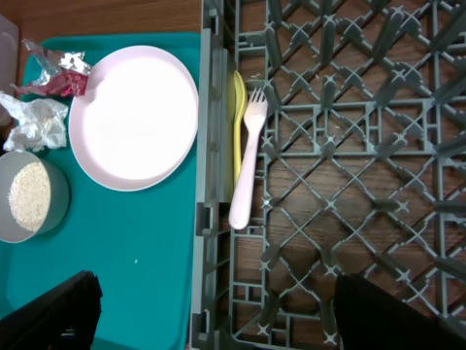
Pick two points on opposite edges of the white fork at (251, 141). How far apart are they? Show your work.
Real size ~ 15.4 cm
Edges: (236, 229), (260, 89)
Apparent size = sqrt((260 - 236)**2 + (229 - 89)**2) = 142 px
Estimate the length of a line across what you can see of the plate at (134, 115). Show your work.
Real size ~ 18.8 cm
Edges: (133, 46), (133, 190)
Apparent size = 190 - 46 = 144 px
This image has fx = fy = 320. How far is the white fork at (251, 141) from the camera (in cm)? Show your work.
Depth = focal length * real size / apparent size = 320 * 15.4 / 142 = 34.7 cm
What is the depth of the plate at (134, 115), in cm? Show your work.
Depth = focal length * real size / apparent size = 320 * 18.8 / 144 = 41.8 cm
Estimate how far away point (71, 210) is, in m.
0.435
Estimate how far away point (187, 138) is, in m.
0.387
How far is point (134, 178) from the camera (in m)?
0.406
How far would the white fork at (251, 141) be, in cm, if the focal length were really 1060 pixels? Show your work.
Depth = focal length * real size / apparent size = 1060 * 15.4 / 142 = 115.0 cm
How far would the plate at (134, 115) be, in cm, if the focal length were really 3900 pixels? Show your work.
Depth = focal length * real size / apparent size = 3900 * 18.8 / 144 = 509.2 cm
